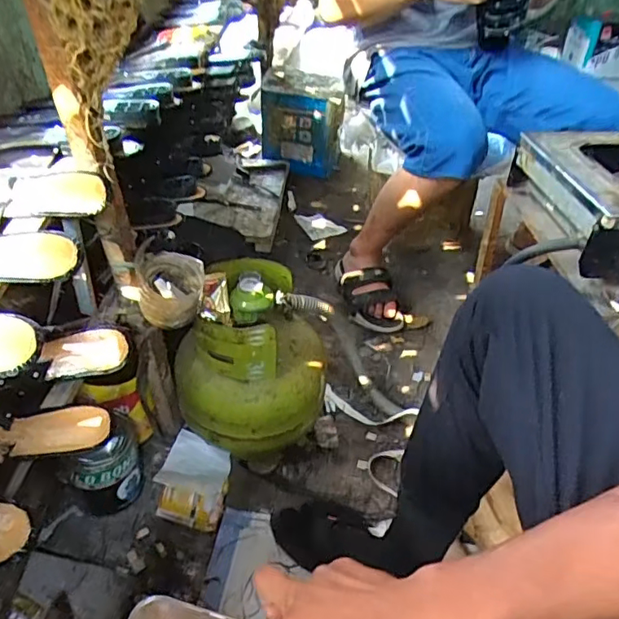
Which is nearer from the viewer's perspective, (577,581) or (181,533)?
(577,581)

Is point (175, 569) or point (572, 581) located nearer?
point (572, 581)

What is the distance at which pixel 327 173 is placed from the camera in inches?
64.16

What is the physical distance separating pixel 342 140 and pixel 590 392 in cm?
120.3

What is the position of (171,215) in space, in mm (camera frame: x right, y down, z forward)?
(-226, -154, 888)

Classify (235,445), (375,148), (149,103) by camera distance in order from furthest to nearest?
(375,148)
(235,445)
(149,103)

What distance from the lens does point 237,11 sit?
47.99 inches

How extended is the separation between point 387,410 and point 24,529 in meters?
0.67

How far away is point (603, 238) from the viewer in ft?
2.25

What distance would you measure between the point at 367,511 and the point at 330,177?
106.4 centimetres

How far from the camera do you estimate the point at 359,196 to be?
1.61 metres

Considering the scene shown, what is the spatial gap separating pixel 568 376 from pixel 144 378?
590 millimetres

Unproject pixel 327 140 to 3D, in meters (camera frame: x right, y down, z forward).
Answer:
(0.050, -0.486, 1.556)

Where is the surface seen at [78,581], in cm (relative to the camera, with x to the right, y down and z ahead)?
(-31.9, 37.5, 74.8)

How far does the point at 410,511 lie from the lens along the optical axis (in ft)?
2.23

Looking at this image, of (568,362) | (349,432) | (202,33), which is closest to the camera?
(568,362)

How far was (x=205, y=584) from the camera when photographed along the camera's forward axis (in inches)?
29.91

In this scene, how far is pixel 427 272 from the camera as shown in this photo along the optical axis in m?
1.41

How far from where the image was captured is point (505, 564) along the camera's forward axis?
341 mm

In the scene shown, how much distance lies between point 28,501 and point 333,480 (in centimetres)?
46.1

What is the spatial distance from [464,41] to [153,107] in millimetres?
732

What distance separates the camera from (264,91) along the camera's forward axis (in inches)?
57.23

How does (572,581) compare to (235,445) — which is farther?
(235,445)
